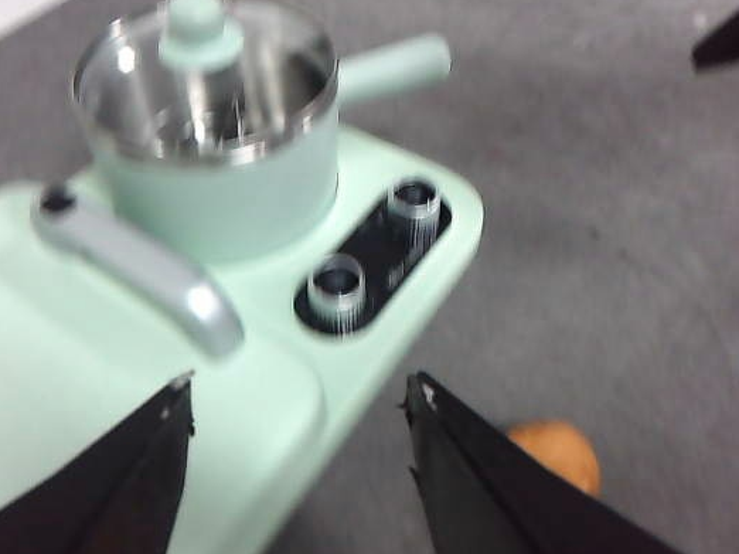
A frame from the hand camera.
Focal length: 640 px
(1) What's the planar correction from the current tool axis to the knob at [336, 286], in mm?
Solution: It's 19 mm right and 81 mm down in the gripper's frame.
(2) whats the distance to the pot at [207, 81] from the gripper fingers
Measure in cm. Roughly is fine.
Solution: Looks like 29 cm.
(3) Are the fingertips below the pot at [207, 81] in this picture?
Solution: Yes.
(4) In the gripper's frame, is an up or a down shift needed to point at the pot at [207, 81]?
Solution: For pointing at the pot at [207, 81], the required vertical shift in the gripper's frame is up.
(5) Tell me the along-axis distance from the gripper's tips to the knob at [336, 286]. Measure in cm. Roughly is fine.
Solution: Estimated 23 cm.
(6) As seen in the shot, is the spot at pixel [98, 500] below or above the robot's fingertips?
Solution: In the shot, the spot at pixel [98, 500] is below the robot's fingertips.
